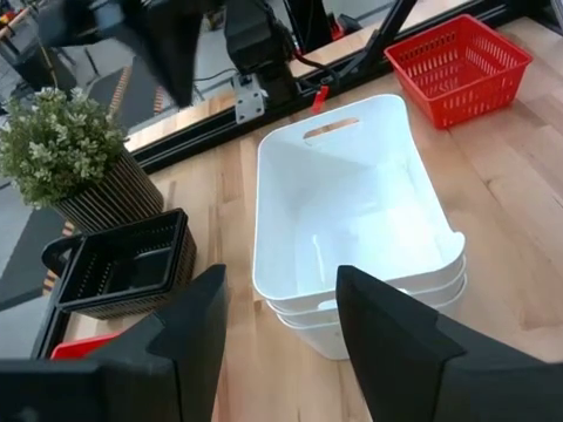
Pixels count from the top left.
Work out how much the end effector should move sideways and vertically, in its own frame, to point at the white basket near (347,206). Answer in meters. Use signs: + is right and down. 0.097, 0.078
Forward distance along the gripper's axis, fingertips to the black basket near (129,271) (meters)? 0.360
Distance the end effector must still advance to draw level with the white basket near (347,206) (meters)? 0.296
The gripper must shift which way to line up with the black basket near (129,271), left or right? left
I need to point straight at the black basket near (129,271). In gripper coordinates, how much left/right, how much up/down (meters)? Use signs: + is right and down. -0.172, 0.192
